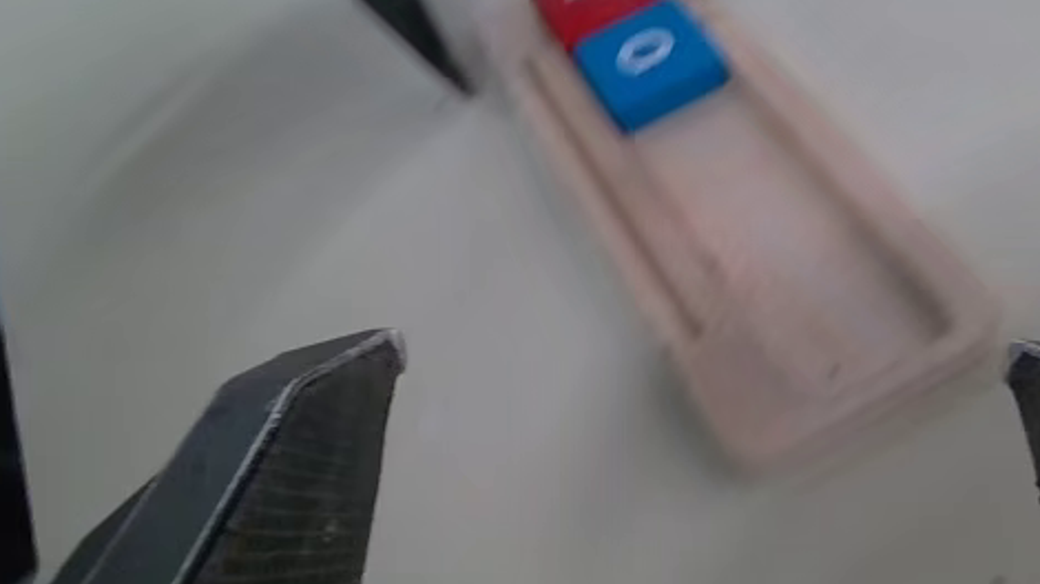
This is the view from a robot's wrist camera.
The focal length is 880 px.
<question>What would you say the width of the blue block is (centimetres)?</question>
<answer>3.2 cm</answer>
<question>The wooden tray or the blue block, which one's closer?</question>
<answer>The wooden tray</answer>
